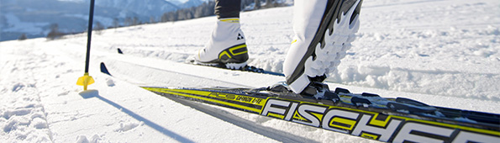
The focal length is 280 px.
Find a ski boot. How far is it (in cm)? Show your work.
Pixel: (225, 46)
Opposite edges: (213, 66), (239, 18)
Span in the image = √((239 - 213)² + (66 - 18)²) = 55 px
True span ≈ 20.0 cm
Depth = focal length × true span / span in the image = 280 × 20.0 / 55 = 101.8 cm
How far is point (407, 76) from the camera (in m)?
0.797
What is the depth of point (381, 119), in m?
0.470
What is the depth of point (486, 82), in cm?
70.6
